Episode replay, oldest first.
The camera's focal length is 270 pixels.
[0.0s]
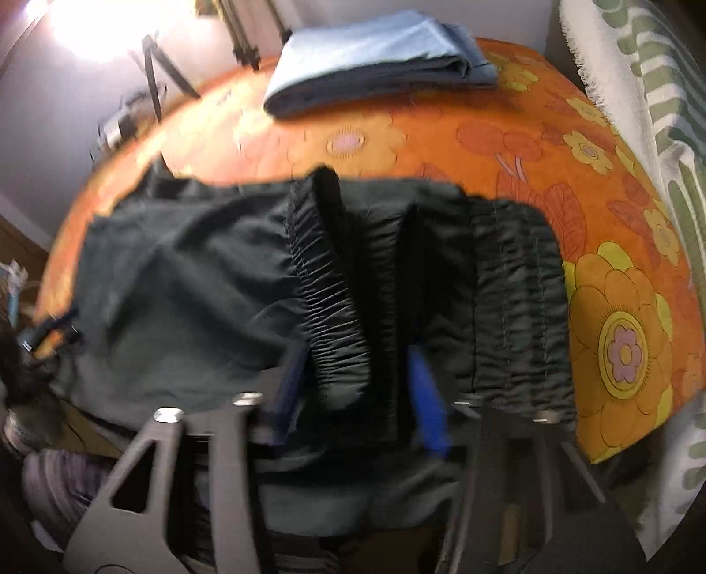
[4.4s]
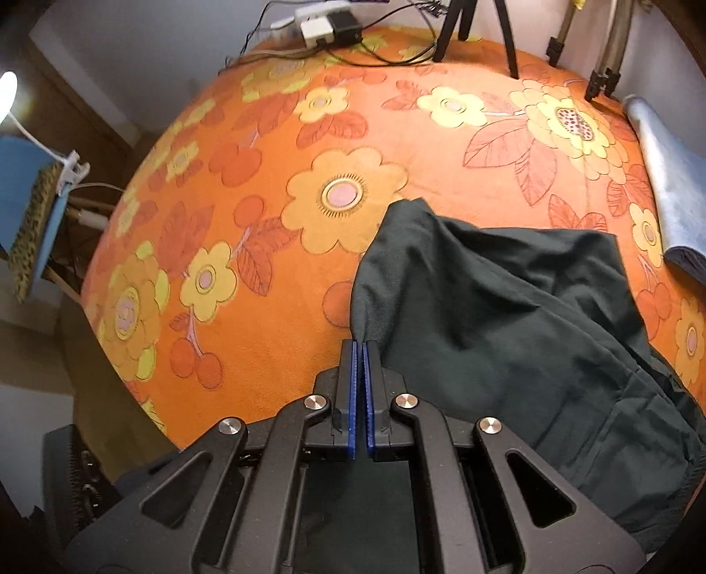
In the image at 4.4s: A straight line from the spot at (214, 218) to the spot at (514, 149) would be 11 inches long.
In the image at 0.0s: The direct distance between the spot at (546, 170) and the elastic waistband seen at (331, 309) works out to 9 inches.
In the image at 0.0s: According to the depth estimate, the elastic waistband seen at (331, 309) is 4 inches from the camera.
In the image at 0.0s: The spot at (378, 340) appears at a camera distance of 4 inches.
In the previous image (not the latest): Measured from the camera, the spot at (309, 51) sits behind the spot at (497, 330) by 7 inches.
